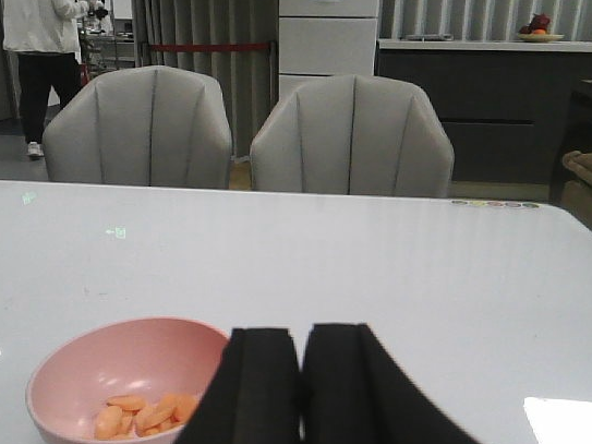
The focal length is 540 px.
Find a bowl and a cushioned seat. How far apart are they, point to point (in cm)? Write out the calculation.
Bowl: at (149, 358), depth ≈ 41.3 cm
Cushioned seat: at (144, 126), depth ≈ 142.3 cm
Offset across the image ≈ 44.8 cm
Depth offset = 142.3 - 41.3 = 101.0 cm
Distance = sqrt(offset across the image^2 + depth offset^2) = sqrt(44.8^2 + 101.0^2) = 110.5 cm
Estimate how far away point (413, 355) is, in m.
0.480
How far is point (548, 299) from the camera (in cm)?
58.5
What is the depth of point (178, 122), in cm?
139.2
